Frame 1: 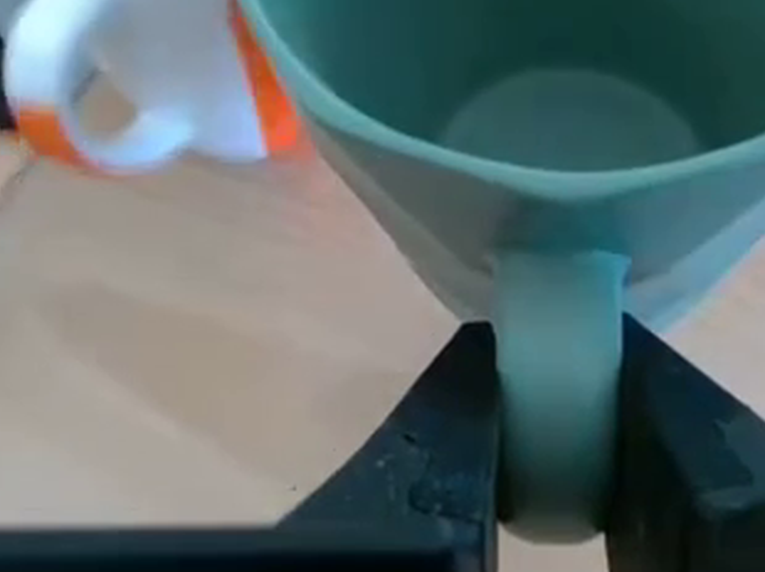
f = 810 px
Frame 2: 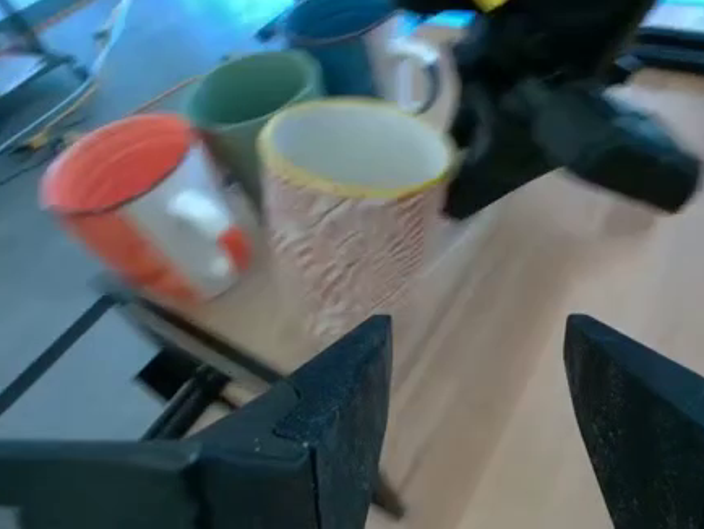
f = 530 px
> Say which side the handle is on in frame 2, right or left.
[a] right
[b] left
[b]
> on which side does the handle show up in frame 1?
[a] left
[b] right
[b]
